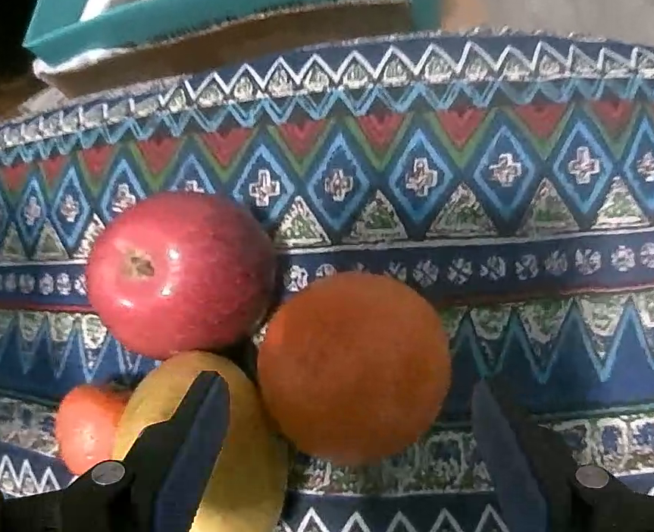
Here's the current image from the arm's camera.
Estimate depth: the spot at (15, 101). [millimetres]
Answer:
763 mm
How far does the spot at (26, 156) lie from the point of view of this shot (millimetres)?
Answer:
231 mm
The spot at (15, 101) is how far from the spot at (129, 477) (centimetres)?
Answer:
99 cm
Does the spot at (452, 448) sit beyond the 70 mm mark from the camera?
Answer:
Yes
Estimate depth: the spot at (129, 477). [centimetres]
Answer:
7 cm
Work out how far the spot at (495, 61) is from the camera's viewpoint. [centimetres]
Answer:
19 cm
